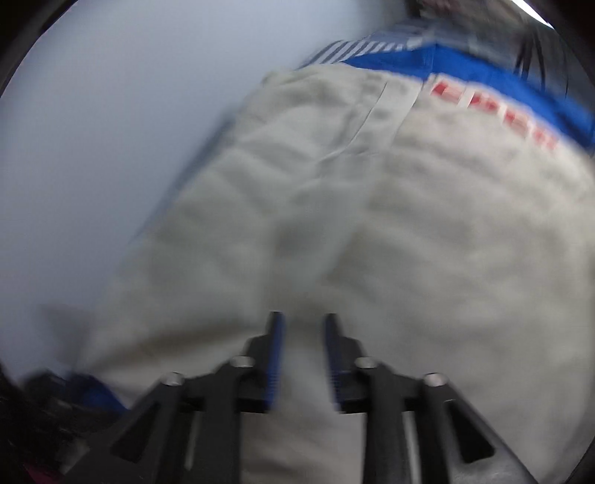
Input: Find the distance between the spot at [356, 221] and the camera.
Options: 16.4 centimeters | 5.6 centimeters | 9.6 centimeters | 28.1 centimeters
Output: 16.4 centimeters
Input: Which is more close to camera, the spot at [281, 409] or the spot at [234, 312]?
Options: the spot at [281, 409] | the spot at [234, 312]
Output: the spot at [281, 409]
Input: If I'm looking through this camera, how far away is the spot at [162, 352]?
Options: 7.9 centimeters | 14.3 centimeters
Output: 14.3 centimeters
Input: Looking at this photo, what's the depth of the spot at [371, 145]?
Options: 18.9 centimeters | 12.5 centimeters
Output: 18.9 centimeters
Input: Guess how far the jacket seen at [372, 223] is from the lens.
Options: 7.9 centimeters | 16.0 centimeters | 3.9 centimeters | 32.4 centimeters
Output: 16.0 centimeters
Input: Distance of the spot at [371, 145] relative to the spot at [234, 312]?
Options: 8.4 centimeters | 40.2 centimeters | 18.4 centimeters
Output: 18.4 centimeters
